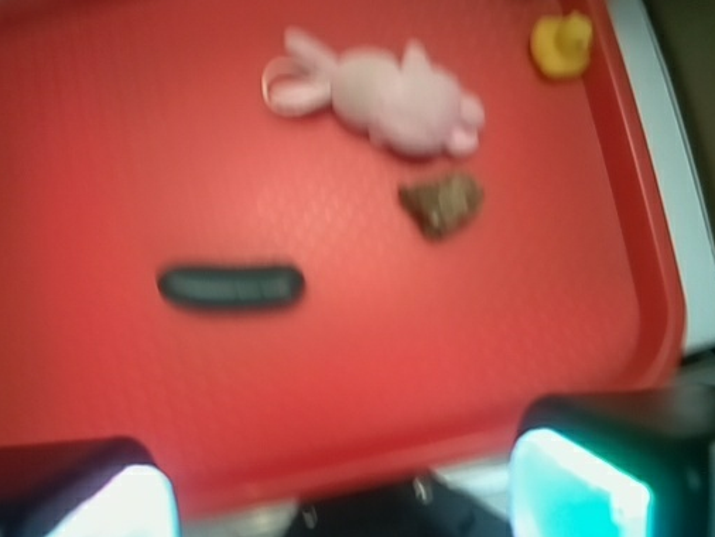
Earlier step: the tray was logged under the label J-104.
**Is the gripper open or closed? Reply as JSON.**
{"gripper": "open"}

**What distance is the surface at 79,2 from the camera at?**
Approximately 26 cm.

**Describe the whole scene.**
A red tray holds a few small items: a pink plush-like animal, a yellow duck-like toy, a brown lump and a dark green cucumber-shaped object. Two dark gripper fingers with bright, glowing pads reach in at the bottom corners. The image is somewhat blurry.

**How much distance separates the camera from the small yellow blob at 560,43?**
Approximately 25 cm.

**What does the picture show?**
It shows a blurry view from above of a red tray with several small toy-like objects on it, with gripper fingers at the bottom edge.

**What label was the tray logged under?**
The tray was logged under the label J-104.

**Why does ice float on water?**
Ice floats because it is less dense than liquid water.

